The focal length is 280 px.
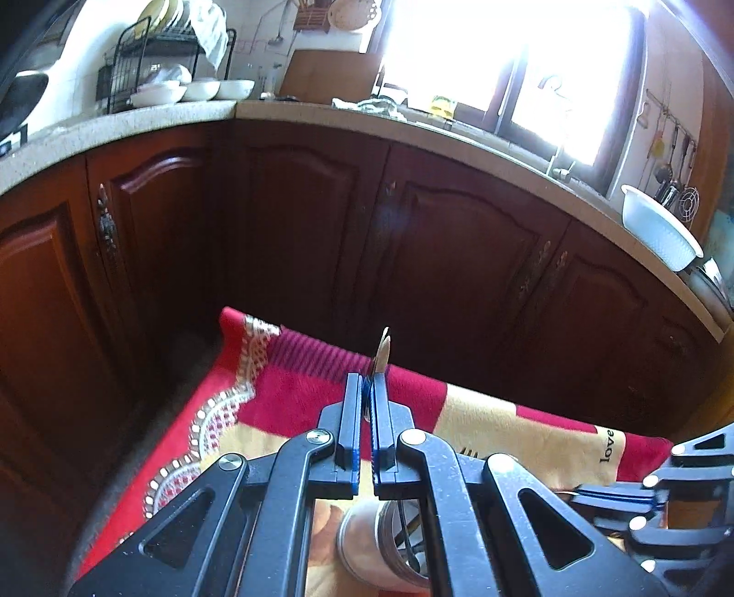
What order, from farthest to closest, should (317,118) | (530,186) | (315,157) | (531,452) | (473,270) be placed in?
(473,270), (315,157), (317,118), (530,186), (531,452)

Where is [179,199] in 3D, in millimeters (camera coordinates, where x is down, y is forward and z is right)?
(-247, 505, -427)

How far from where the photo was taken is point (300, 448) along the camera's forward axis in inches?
2.85

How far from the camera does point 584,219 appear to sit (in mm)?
438

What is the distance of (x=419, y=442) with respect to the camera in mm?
76

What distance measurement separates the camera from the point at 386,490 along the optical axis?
0.066m

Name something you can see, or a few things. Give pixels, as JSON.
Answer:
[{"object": "white colander", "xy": [660, 230]}, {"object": "metal spoon", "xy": [383, 349]}, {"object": "pale counter", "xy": [459, 132]}]

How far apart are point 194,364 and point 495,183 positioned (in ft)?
3.144

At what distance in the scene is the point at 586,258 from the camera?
0.489 meters

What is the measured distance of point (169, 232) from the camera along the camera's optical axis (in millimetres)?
516

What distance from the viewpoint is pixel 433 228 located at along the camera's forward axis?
22.65 inches

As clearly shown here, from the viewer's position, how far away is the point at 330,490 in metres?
0.066

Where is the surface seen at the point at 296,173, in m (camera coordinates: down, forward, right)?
(-0.309, 0.580, -0.161)

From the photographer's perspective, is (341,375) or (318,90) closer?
(341,375)

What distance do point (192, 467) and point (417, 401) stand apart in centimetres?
24.9

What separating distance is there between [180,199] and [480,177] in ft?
2.130

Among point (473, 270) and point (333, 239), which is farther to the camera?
point (333, 239)

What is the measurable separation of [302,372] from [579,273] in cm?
61.9
